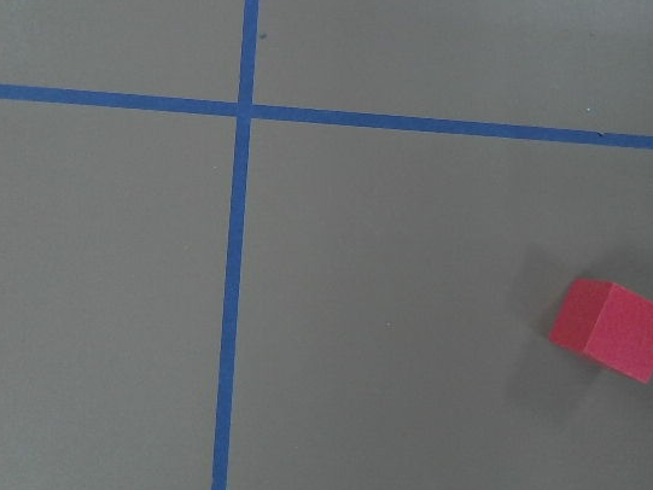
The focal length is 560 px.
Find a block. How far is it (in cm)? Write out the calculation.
Pixel: (608, 325)
Opposite edges: (597, 361), (628, 291)
Apparent size = sqrt((628 - 597)^2 + (361 - 291)^2) = 77 px
True size ≈ 5.2 cm
Distance = focal length * true size / apparent size = 560 * 5.2 / 77 = 37.8 cm
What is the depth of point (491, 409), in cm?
40.9
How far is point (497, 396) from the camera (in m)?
0.410
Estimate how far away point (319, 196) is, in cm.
40.5
